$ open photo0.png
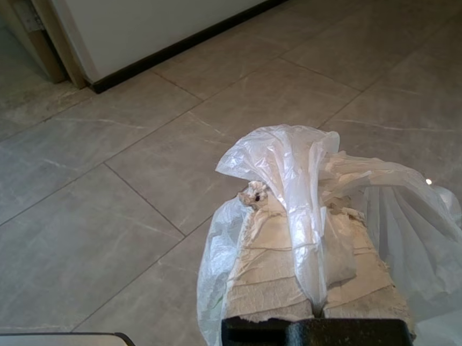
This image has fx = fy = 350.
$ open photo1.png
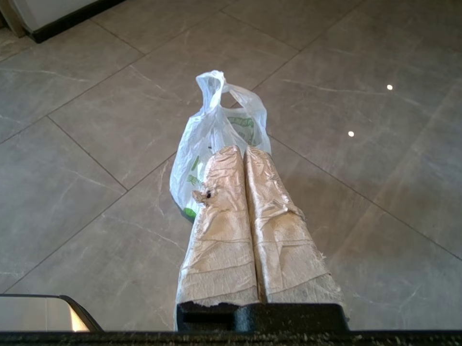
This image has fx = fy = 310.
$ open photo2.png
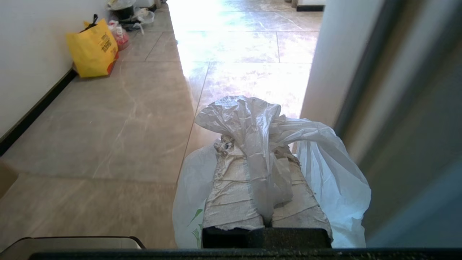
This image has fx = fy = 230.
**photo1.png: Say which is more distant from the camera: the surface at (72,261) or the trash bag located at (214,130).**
surface at (72,261)

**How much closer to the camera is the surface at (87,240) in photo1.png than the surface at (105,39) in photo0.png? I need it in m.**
0.600

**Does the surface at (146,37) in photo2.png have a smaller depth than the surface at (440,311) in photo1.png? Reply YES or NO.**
NO

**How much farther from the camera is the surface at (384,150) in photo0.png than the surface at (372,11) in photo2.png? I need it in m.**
0.814

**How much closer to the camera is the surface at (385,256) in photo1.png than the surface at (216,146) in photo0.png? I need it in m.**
0.363

